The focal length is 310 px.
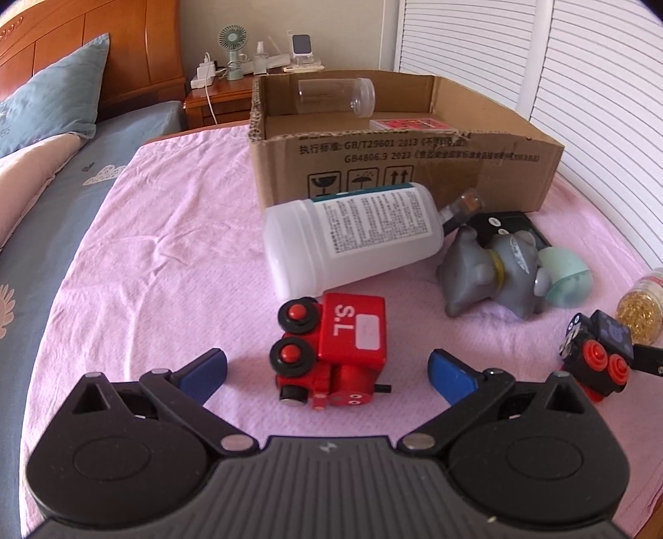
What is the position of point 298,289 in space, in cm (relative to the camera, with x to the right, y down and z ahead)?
(-1.2, 0.5, 13.0)

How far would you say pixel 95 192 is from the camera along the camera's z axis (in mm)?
433

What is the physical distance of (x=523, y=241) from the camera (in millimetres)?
155

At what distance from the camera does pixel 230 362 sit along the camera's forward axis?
15.1 cm

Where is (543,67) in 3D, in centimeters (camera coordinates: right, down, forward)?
(44.6, -43.5, 40.6)

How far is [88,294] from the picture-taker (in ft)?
0.580

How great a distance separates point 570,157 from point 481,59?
403 millimetres

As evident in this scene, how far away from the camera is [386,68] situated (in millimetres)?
1090

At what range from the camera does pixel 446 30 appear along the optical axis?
0.694m

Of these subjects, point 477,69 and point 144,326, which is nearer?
point 144,326

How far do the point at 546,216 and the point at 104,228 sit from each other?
1.394 ft

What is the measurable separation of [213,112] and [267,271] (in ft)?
2.570

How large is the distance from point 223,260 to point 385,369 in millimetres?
125

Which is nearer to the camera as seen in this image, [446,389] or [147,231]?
[446,389]

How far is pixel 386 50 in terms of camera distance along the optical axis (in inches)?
40.46

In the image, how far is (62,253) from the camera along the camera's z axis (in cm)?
32.7

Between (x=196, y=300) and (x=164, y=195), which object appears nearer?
(x=196, y=300)
